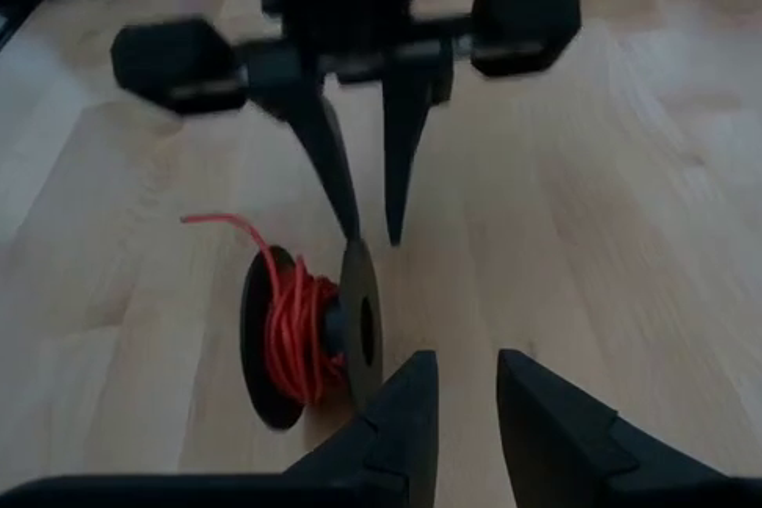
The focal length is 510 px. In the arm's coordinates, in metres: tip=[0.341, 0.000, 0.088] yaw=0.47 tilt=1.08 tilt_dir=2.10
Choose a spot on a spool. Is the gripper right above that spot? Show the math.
Spool: pixel (353, 322)
Where the gripper would land: (477, 504)
Gap right in the picture: about -0.039 m
Gap up in the picture: about 0.050 m
Picture right, in the arm's axes = (cos(yaw), sin(yaw)) = (cos(0.47), sin(0.47)) = (0.892, 0.453)
Picture up, in the arm's axes = (-sin(yaw), cos(yaw)) = (-0.453, 0.892)
Move = gap right * picture right + gap up * picture up = -0.039 * (0.892, 0.453) + 0.050 * (-0.453, 0.892) = (-0.057, 0.027) m
New position = tip + move = (0.341, 0.000) + (-0.057, 0.027) = (0.284, 0.027) m
Distance to move = sqrt((-0.057)^2 + 0.027^2) = 0.063 m
Lined up (within 0.02 m)? 0.063 >= 0.02, so no
